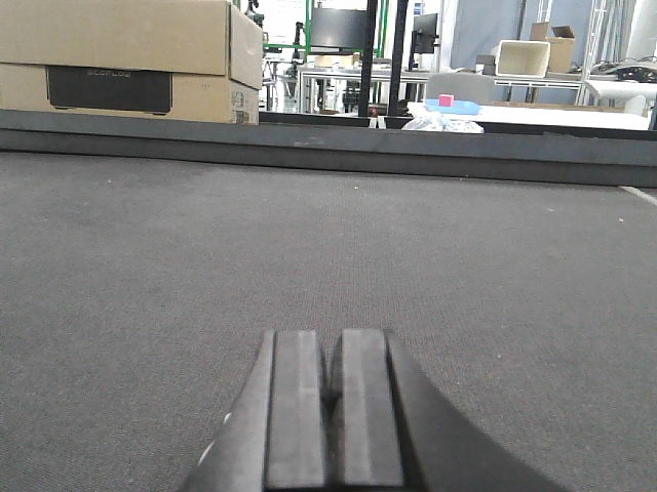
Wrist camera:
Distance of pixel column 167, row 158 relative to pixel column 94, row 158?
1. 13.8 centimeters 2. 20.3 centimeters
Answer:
1. 13.8 centimeters
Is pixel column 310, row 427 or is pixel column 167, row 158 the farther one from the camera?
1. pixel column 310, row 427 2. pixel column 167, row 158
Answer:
2. pixel column 167, row 158
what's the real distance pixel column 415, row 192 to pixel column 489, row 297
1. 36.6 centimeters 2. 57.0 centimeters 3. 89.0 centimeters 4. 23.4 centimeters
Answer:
1. 36.6 centimeters
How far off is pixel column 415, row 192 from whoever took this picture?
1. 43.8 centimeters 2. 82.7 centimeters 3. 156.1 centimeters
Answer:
2. 82.7 centimeters
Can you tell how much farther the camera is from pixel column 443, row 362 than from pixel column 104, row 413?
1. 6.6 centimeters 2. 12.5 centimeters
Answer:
1. 6.6 centimeters
